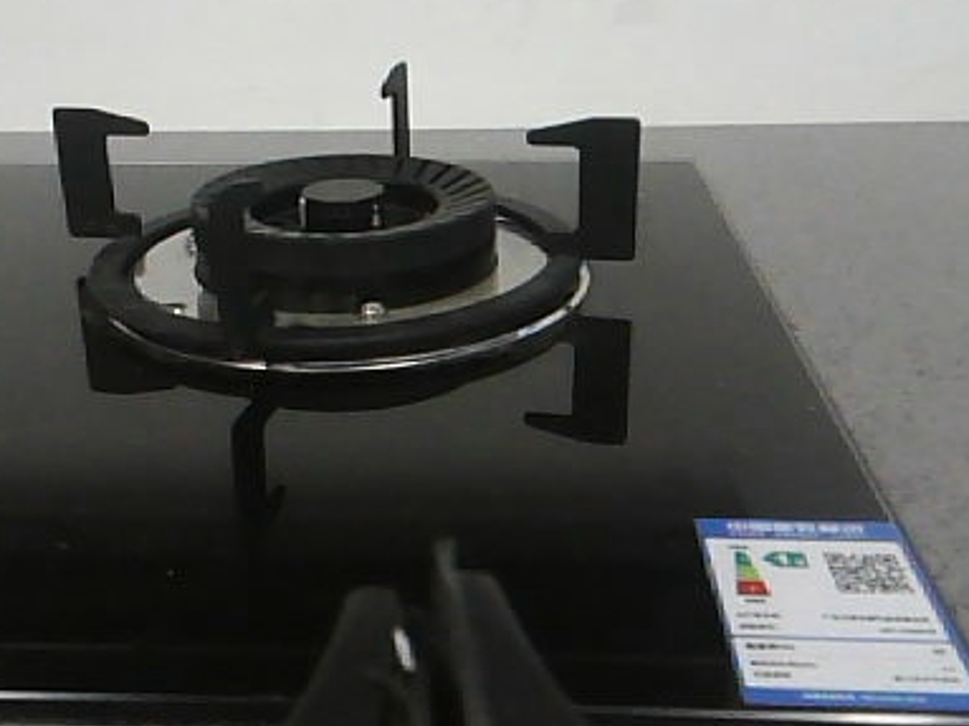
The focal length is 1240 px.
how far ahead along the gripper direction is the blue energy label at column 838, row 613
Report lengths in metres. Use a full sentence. Along the gripper's pointing direction, the blue energy label at column 838, row 613 lies ahead of the fingertips by 0.126 metres.
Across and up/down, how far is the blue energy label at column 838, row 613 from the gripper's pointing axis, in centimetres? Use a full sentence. The in-plane displacement from the gripper axis to the blue energy label at column 838, row 613 amounts to 8.6 centimetres right and 7.4 centimetres down.
